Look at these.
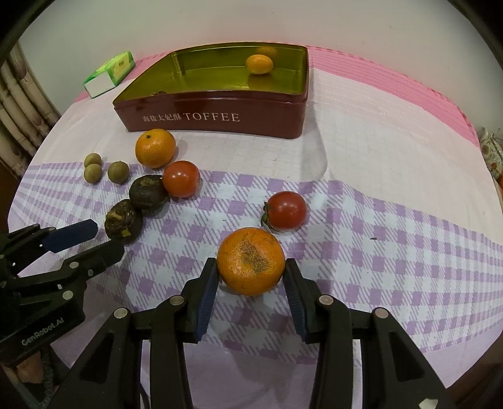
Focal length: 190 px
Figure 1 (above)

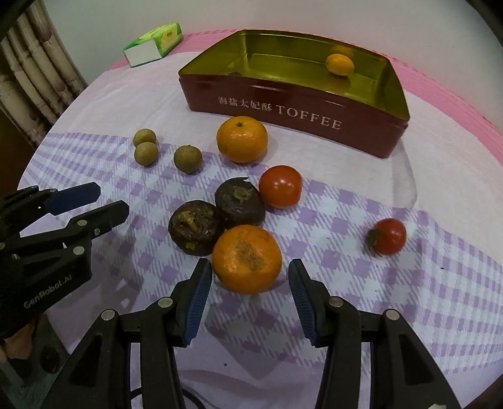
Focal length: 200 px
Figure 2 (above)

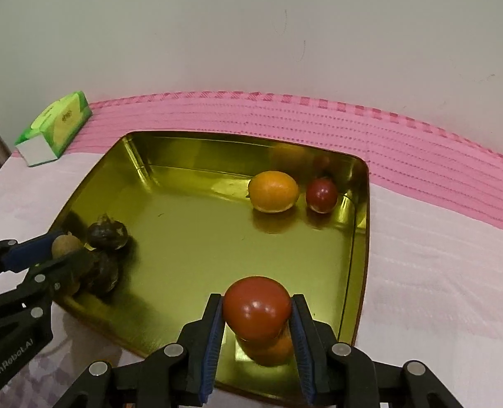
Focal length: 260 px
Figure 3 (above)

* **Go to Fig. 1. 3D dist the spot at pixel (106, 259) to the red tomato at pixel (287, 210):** 5.3 inches.
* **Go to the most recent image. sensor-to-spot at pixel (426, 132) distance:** 11.1 inches.
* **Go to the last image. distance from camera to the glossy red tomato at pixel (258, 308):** 3.8 inches.
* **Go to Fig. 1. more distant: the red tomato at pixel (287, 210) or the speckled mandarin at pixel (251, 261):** The red tomato.
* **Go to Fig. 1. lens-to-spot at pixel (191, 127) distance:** 7.5 inches.
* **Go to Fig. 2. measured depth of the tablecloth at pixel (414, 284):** 4.0 inches.
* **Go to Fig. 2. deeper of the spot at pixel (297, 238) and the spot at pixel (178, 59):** The spot at pixel (178, 59).
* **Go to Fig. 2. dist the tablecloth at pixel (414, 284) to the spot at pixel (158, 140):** 10.7 inches.
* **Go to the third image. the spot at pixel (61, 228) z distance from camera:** 6.9 inches.
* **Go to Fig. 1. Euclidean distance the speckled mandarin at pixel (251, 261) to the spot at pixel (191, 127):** 6.4 inches.
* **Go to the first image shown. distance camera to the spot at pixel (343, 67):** 10.3 inches.
